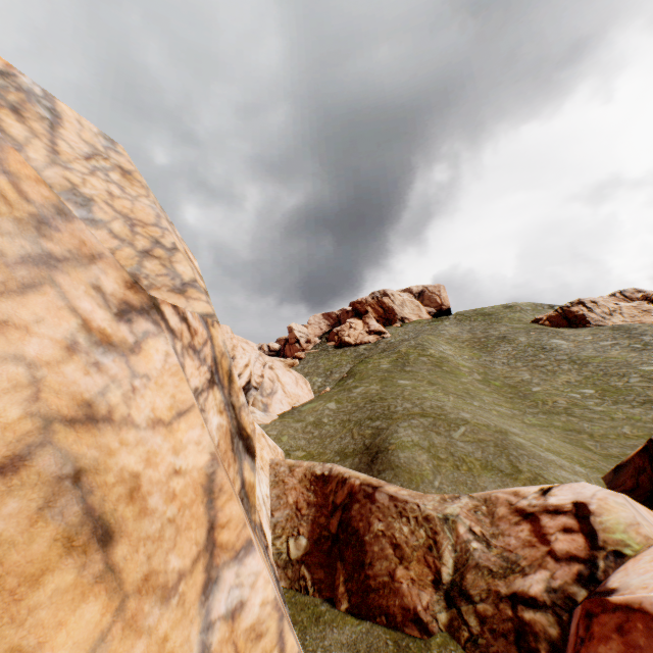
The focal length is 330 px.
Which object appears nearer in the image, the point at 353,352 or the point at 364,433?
the point at 364,433

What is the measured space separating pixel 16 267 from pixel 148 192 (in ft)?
19.7

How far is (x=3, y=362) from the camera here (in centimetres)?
263

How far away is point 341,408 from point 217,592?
1947 cm

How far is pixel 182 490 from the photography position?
160 inches

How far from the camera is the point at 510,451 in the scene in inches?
551

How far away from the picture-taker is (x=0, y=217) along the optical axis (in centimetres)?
298

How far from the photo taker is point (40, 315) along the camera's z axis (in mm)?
3031

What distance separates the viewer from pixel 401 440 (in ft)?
51.0

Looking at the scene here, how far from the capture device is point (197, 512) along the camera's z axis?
4.19 m

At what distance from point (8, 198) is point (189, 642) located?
190 inches

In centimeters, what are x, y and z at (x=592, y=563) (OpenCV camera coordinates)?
(565, 505, 695)

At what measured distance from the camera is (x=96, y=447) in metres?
3.13

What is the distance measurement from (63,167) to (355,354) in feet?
201

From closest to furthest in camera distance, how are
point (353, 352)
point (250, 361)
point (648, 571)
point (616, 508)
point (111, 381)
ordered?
point (111, 381)
point (648, 571)
point (616, 508)
point (250, 361)
point (353, 352)

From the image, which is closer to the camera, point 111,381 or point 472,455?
point 111,381

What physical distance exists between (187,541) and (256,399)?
22242 mm

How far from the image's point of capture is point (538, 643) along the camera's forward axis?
636cm

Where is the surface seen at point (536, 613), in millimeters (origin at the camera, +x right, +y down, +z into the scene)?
(4280, 5862, 6664)

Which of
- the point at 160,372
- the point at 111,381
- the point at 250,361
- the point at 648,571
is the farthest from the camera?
the point at 250,361

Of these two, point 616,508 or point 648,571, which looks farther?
point 616,508

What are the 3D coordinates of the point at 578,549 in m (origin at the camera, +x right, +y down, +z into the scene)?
(5.60, 4.97, 7.27)

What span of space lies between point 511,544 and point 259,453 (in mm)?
9975
